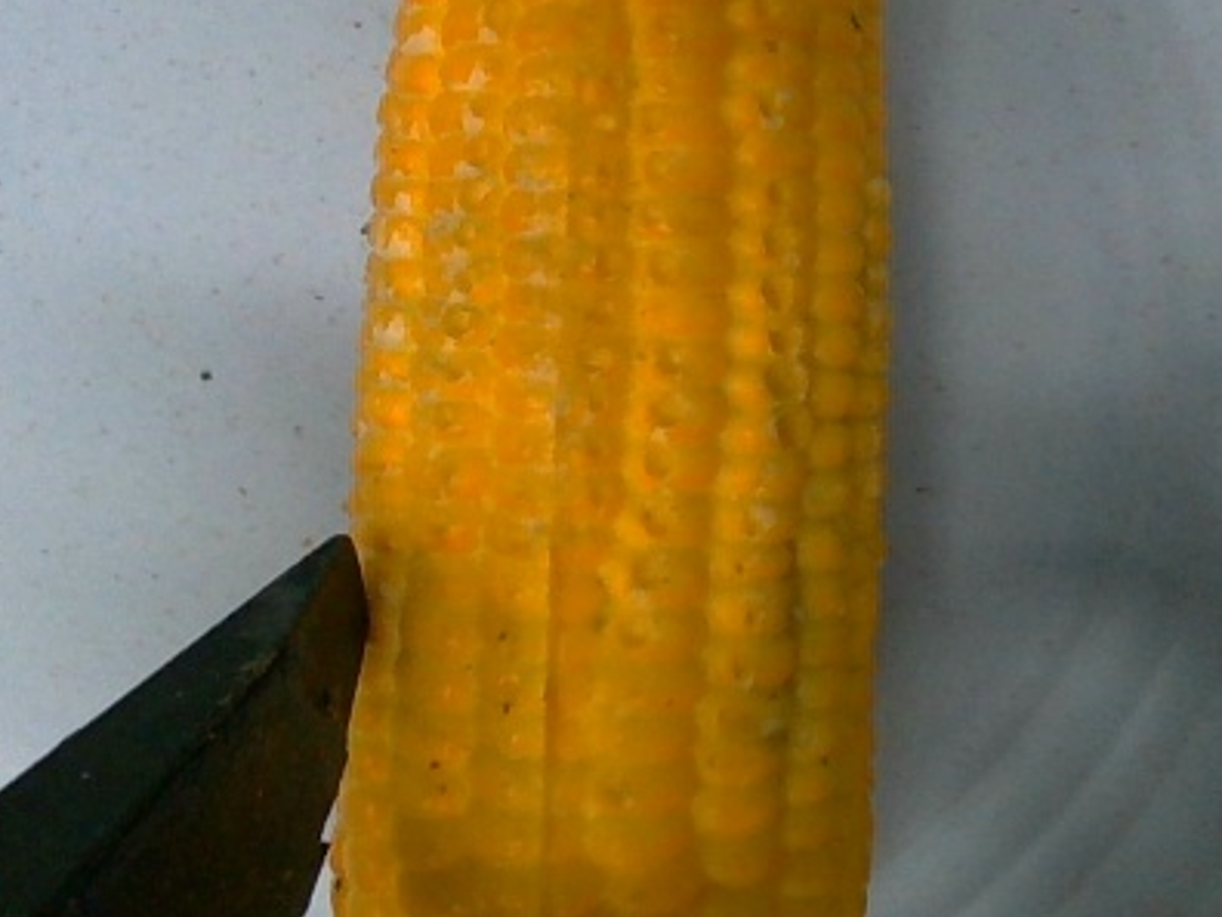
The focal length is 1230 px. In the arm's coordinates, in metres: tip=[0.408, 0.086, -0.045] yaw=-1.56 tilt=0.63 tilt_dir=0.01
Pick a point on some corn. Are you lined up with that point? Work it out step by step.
Corn: at (640, 310)
Where the gripper would land if lowered straight down: (841, 568)
Offset right in the picture: about -0.017 m
Offset up in the picture: about 0.020 m
Picture right, in the arm's axes = (cos(yaw), sin(yaw)) = (cos(-1.56), sin(-1.56)) = (0.011, -1.000)
Picture up, in the arm's axes = (-sin(yaw), cos(yaw)) = (1.000, 0.011)
Move = offset right * picture right + offset up * picture up = -0.017 * (0.011, -1.000) + 0.020 * (1.000, 0.011) = (0.020, 0.017) m
Goal = tip + move = (0.408, 0.086) + (0.020, 0.017) = (0.428, 0.103) m
Distance to move = sqrt(0.020^2 + 0.017^2) = 0.026 m
Lined up (within 0.02 m)? 0.026 >= 0.02, so no
